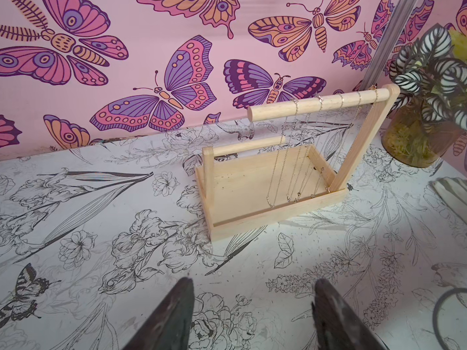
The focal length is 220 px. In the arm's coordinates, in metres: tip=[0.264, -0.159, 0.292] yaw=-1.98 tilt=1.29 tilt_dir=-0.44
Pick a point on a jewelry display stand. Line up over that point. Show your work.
Jewelry display stand: at (246, 195)
Spot straight below the gripper: below the picture
Offset right in the picture: about 0.011 m
Offset up in the picture: about 0.269 m
Picture right, in the arm's axes = (cos(yaw), sin(yaw)) = (cos(-1.98), sin(-1.98)) = (-0.398, -0.917)
Picture up, in the arm's axes = (-sin(yaw), cos(yaw)) = (0.917, -0.398)
Move = offset right * picture right + offset up * picture up = 0.011 * (-0.398, -0.917) + 0.269 * (0.917, -0.398) = (0.242, -0.117) m
New position = tip + move = (0.264, -0.159) + (0.242, -0.117) = (0.506, -0.276) m
Distance to move = sqrt(0.242^2 + (-0.117)^2) = 0.269 m
Lined up before the move (within 0.02 m)? 0.269 >= 0.02, so no
